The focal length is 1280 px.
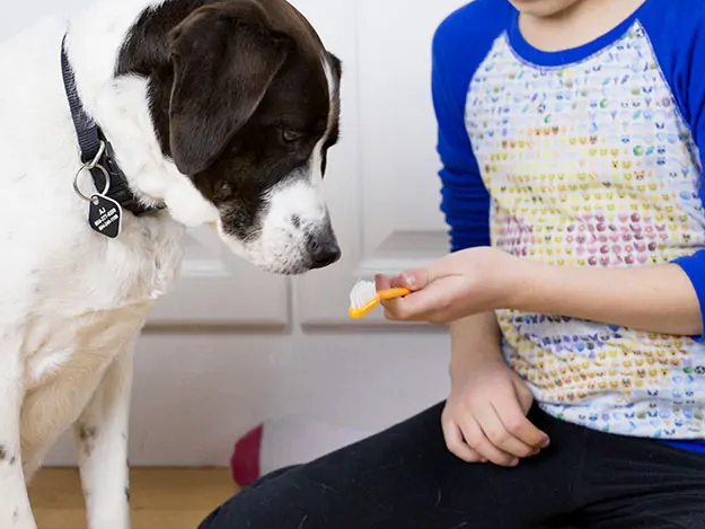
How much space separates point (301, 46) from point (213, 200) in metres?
0.18

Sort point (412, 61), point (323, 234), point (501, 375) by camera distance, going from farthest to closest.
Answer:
point (412, 61) → point (501, 375) → point (323, 234)

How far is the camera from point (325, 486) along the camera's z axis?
59.7 inches

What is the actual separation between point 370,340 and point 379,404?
11 cm

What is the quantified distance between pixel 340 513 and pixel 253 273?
59 cm

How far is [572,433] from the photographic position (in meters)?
1.51

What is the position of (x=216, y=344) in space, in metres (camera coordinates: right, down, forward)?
(-0.22, 0.13, 2.05)

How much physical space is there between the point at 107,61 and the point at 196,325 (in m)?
0.79

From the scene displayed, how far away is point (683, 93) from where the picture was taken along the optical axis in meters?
1.43

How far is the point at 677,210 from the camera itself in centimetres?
146

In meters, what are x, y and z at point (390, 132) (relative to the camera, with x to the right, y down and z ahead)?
(0.06, -0.20, 1.95)

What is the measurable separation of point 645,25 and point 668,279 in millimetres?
293

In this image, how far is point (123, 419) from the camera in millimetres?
1568

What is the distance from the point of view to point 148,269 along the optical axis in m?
1.39

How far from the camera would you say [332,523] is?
4.86ft

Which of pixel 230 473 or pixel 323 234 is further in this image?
pixel 230 473

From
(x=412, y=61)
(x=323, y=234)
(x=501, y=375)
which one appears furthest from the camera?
(x=412, y=61)

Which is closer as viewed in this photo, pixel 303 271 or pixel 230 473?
pixel 303 271

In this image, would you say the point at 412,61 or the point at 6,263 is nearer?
the point at 6,263

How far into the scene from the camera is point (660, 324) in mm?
1406

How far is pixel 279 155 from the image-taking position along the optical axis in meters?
1.29

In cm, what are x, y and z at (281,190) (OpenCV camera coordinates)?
(-7, -8, 130)

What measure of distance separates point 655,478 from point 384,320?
26.3 inches
